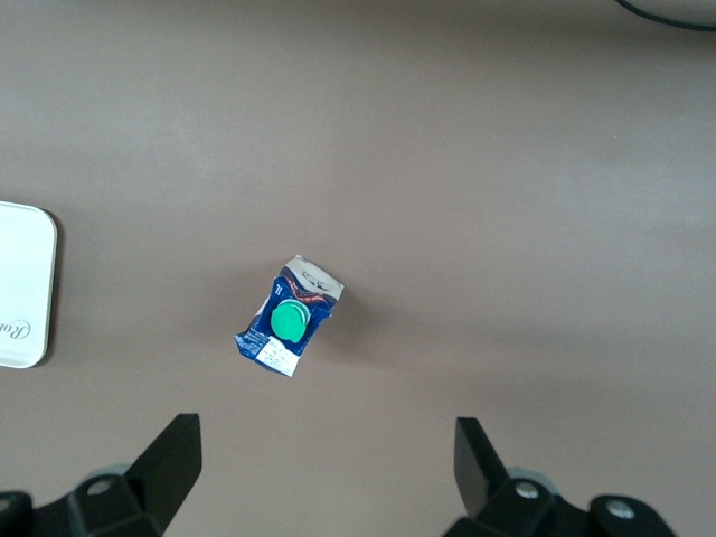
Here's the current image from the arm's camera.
Relative to the end effector, the upright milk falls on the left.
The upright milk lies ahead of the gripper tips, along the gripper axis, by 213 mm.
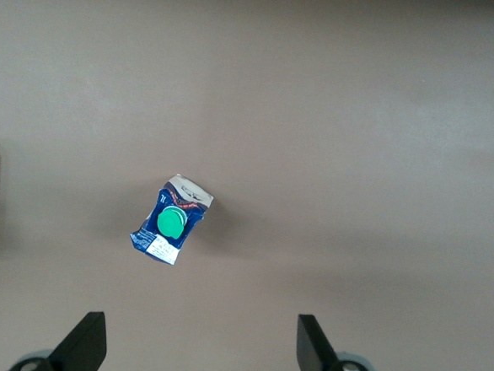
Relative to the end effector, the milk falls on the left.
The milk lies ahead of the gripper tips, along the gripper axis, by 210 mm.
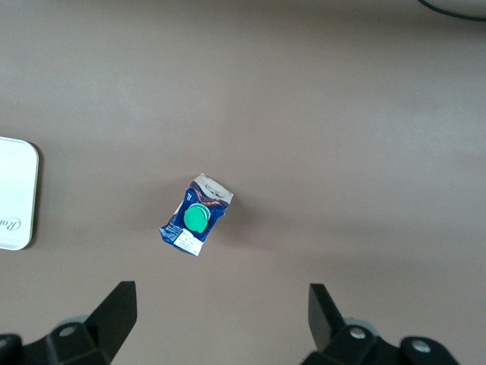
Relative to the end effector, the milk falls on the left.
The milk lies ahead of the gripper tips, along the gripper axis, by 212 mm.
